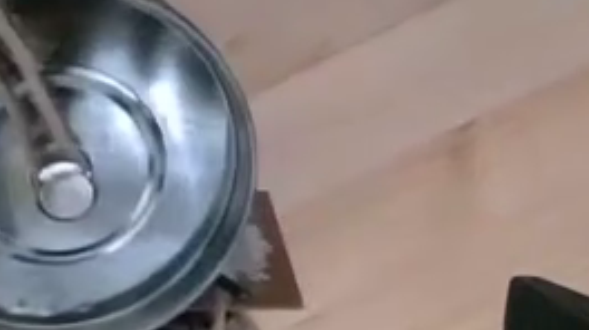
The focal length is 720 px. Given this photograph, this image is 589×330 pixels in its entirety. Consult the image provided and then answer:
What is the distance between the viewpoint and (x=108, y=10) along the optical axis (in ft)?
0.398

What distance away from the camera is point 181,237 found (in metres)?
0.145

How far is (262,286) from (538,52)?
0.513 ft

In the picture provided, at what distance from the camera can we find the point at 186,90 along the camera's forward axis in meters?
0.134

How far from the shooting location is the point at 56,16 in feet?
0.391

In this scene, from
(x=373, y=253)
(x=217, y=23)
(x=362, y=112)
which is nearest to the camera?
(x=217, y=23)

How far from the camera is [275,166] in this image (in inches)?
9.73

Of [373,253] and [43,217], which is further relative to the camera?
[373,253]

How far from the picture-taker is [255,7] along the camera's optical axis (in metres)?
0.224

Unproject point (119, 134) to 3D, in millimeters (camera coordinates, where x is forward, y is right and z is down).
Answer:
(133, -33, -6)

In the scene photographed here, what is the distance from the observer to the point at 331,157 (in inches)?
10.02

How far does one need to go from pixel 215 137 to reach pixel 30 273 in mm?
45

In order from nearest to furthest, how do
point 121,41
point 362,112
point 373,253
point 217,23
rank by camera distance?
1. point 121,41
2. point 217,23
3. point 362,112
4. point 373,253

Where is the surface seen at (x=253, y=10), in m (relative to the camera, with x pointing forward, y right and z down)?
(0.224, -0.013, -0.047)

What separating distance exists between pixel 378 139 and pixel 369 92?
18mm

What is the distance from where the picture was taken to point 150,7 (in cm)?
12.1

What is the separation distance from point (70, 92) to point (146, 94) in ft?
0.046

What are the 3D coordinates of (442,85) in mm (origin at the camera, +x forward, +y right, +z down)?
(261, 50, -27)

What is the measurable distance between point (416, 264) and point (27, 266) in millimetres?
182

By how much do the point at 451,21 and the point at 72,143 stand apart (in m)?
0.164

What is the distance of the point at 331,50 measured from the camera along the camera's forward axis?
0.786ft

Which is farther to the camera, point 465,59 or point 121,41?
point 465,59

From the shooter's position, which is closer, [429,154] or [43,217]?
[43,217]
